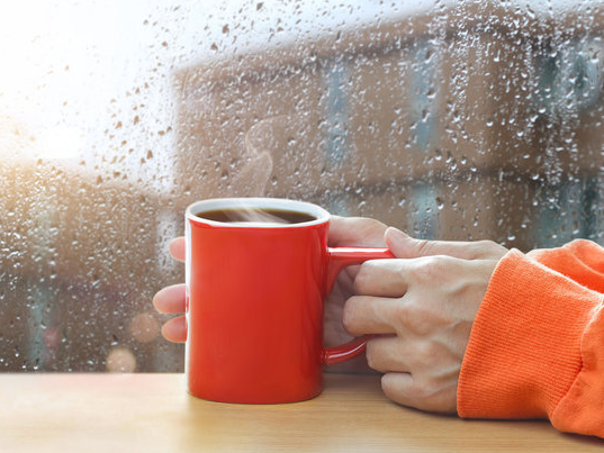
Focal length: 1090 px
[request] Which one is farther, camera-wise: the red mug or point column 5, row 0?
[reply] point column 5, row 0
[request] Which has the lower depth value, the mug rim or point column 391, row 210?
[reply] the mug rim
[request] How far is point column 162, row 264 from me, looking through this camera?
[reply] approx. 78.2 cm
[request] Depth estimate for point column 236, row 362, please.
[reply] approx. 61.7 cm
